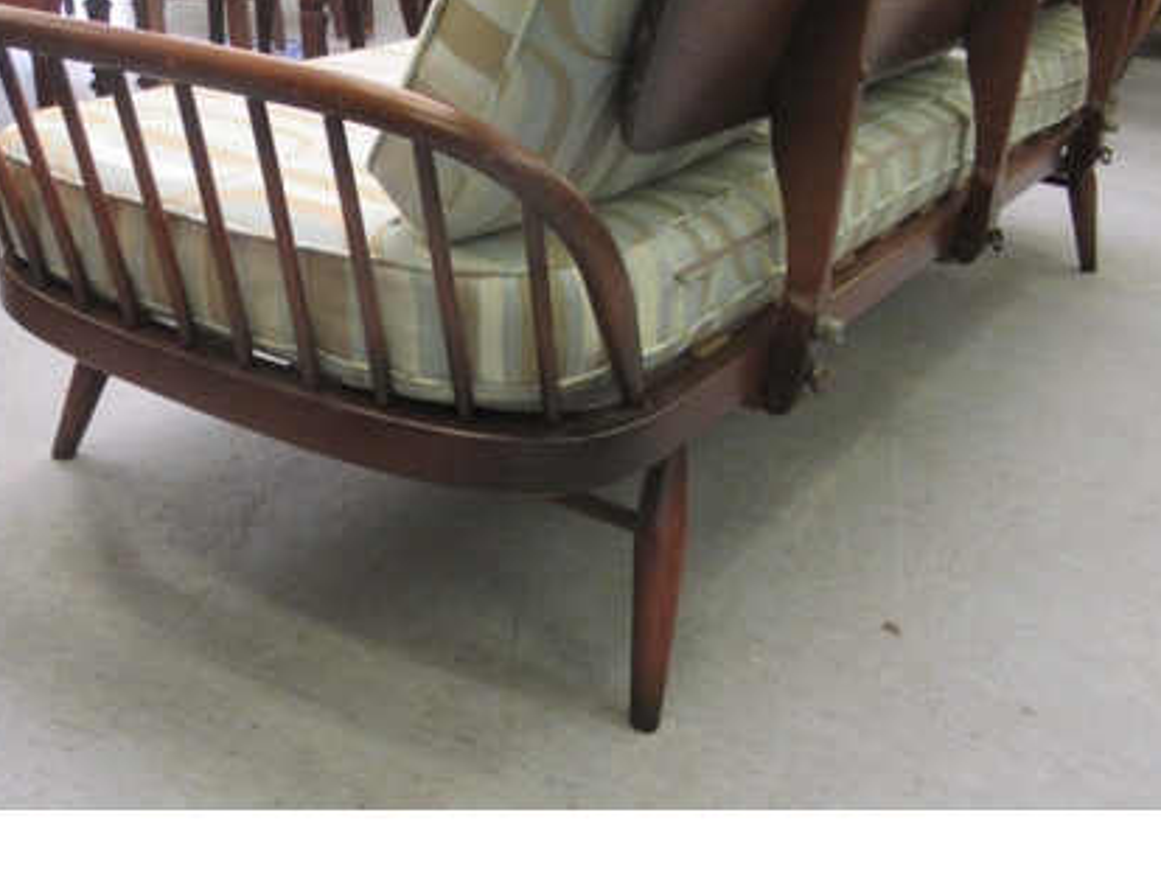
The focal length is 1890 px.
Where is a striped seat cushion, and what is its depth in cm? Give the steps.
Position in the image: (660, 225)
Opposite edges: (54, 267), (1081, 99)
Apparent span = √((1081 − 54)² + (267 − 99)²) = 1041 px
True span ≈ 133.4 cm
Depth = focal length × true span / apparent span = 1890 × 133.4 / 1041 = 242.2 cm
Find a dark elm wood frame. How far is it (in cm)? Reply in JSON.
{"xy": [705, 57], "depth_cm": 225.0}
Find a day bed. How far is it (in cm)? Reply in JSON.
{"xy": [595, 130], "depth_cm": 224.4}
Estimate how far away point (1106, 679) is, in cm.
263.0
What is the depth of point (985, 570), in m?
2.88
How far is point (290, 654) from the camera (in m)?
2.60
